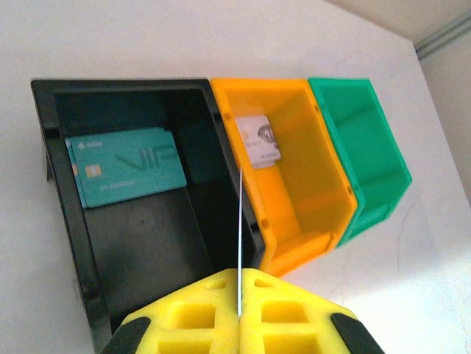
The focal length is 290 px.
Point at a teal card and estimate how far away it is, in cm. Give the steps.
Pixel: (129, 164)
Opposite edges: (119, 132), (134, 197)
Size in the image = √((134 − 119)² + (197 − 132)²) = 67 px
Real size ≈ 5.6 cm
Distance from the camera = focal length × real size / size in the image = 290 × 5.6 / 67 = 24.2 cm
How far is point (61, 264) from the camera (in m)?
0.210
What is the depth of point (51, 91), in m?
0.166
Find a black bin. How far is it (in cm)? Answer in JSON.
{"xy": [140, 248], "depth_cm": 23.5}
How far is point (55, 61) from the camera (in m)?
0.248
